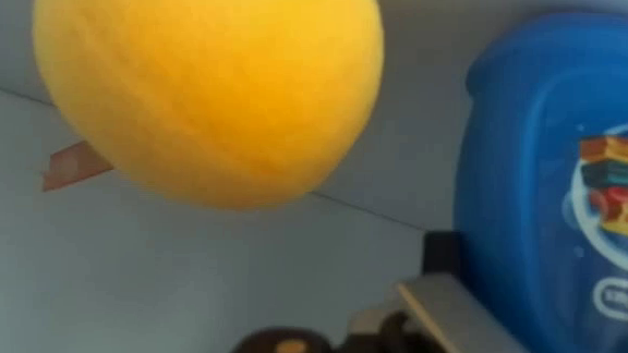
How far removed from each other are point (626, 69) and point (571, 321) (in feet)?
0.168

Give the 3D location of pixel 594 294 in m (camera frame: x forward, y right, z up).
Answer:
(0.132, 0.048, -0.021)

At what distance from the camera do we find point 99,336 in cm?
31.4

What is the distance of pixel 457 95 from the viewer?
222 mm

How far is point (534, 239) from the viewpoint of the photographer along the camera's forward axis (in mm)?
136

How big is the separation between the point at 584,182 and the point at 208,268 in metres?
0.213

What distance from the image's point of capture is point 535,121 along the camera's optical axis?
0.145 metres

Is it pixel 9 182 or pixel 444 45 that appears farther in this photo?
pixel 9 182

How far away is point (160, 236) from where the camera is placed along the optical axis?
0.328 meters

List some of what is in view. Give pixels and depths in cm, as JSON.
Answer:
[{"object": "yellow toy", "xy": [208, 40], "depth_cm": 14.0}, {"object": "blue bottle", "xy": [603, 96], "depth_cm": 14.5}]

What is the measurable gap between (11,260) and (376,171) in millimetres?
136

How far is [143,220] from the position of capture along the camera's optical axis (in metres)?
0.328

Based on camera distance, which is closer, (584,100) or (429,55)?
(584,100)

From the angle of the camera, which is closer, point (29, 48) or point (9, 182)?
point (29, 48)

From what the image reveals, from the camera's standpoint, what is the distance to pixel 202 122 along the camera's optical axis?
0.143 m

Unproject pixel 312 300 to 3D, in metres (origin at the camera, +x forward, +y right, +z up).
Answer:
(0.335, 0.000, -0.051)

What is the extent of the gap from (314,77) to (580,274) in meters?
0.059

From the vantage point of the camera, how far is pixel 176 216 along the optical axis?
33.1 cm
